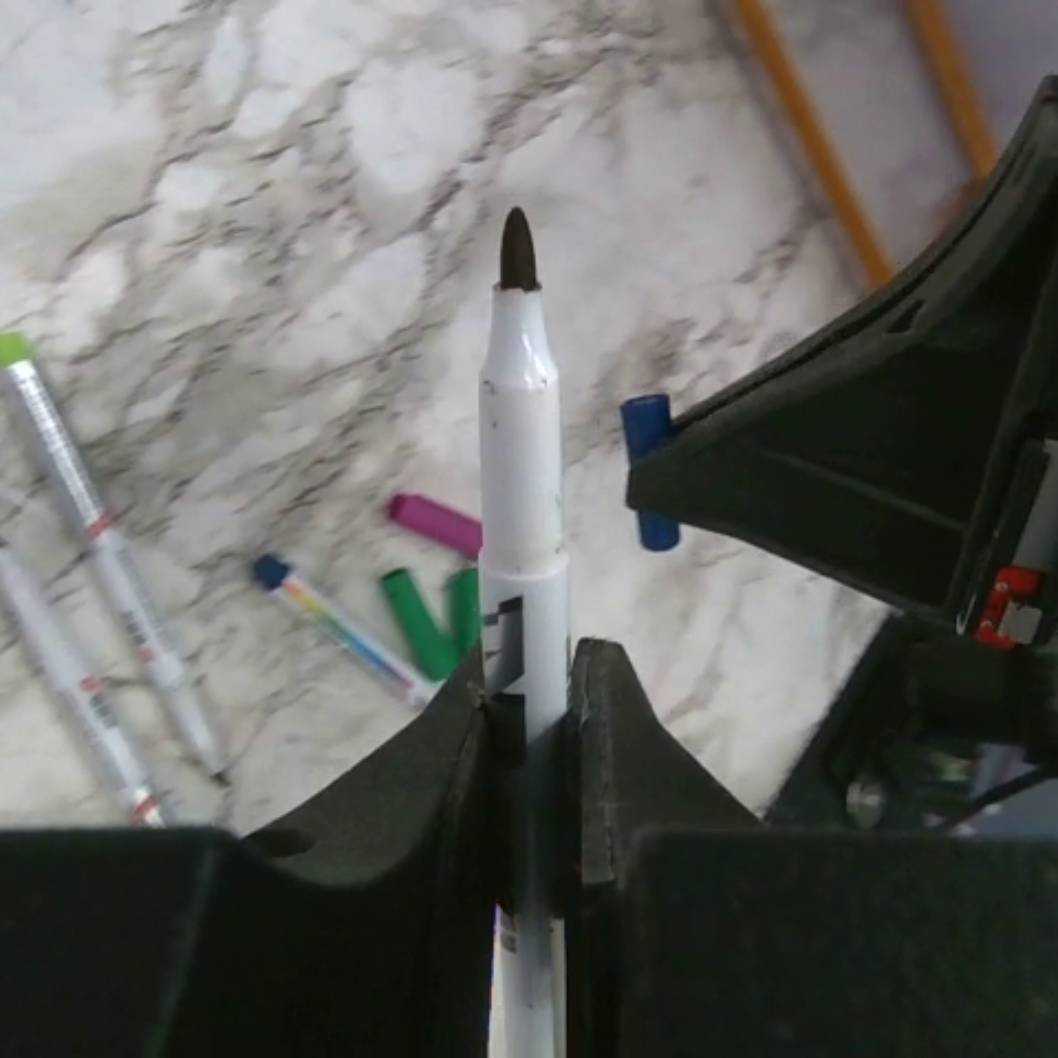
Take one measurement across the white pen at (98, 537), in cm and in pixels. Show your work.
Physical span: about 13.1 cm
Opposite edges: (0, 336), (218, 781)
Span in pixels = sqrt((218 - 0)^2 + (781 - 336)^2) = 496 px
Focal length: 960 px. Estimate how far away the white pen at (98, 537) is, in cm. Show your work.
Depth = focal length * physical span / span in pixels = 960 * 13.1 / 496 = 25.4 cm
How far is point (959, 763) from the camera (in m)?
0.55
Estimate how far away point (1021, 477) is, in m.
0.18
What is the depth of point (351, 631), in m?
0.30
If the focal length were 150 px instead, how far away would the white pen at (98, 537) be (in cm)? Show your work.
Depth = focal length * physical span / span in pixels = 150 * 13.1 / 496 = 4.0 cm
